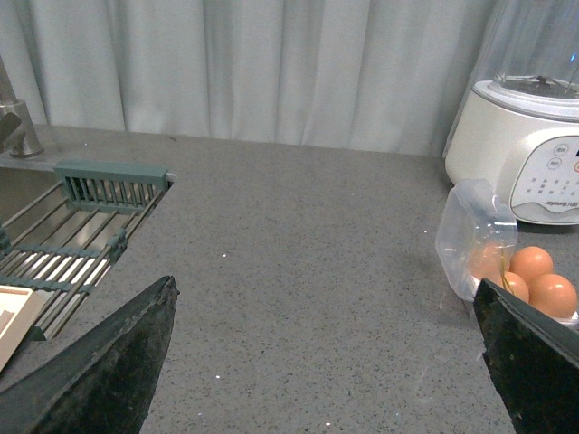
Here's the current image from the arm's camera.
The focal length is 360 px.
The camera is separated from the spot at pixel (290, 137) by 0.753 meters.
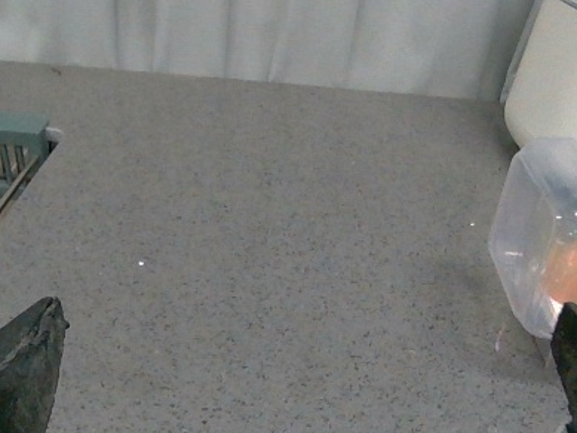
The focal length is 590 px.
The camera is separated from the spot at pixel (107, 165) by 0.552 meters.
